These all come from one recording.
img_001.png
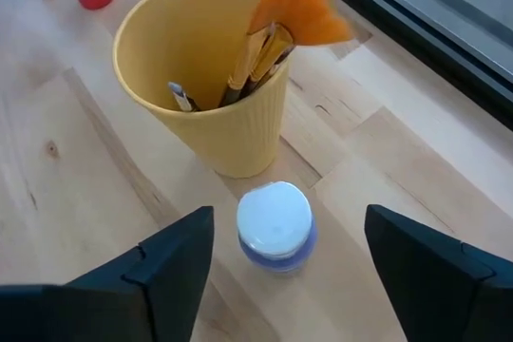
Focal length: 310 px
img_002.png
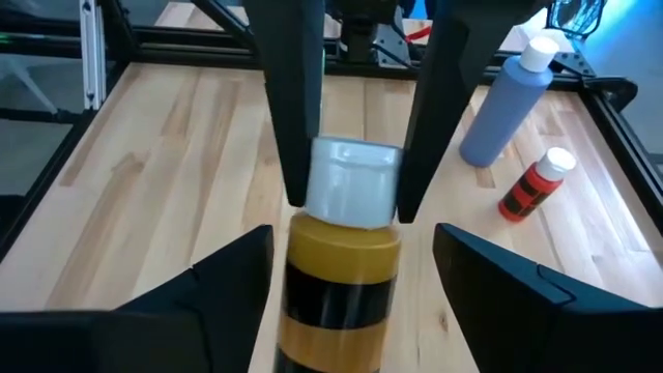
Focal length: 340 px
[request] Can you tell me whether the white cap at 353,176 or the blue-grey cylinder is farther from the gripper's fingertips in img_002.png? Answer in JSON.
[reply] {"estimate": "blue-grey cylinder"}
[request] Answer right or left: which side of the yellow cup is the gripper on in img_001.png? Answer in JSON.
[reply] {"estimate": "right"}
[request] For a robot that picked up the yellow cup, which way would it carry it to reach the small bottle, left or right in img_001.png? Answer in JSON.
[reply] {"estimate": "right"}
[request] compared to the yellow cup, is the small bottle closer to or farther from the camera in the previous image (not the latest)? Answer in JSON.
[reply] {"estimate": "closer"}
